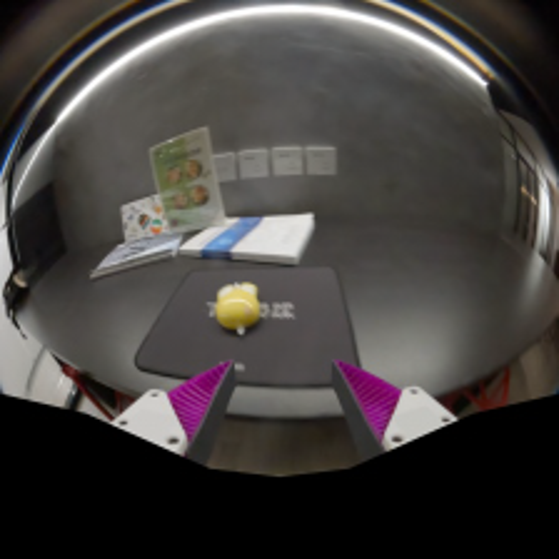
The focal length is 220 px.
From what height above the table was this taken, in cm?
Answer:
21.7 cm
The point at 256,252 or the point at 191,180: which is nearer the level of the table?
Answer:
the point at 256,252
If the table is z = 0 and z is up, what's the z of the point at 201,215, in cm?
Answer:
6.1 cm
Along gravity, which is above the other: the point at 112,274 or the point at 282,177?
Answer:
the point at 282,177
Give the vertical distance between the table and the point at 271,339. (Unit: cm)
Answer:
0.0 cm
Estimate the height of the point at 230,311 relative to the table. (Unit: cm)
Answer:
3.6 cm
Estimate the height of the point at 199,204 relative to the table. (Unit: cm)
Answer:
9.6 cm
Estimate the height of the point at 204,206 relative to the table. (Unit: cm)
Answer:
8.7 cm
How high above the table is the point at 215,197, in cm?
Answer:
11.0 cm
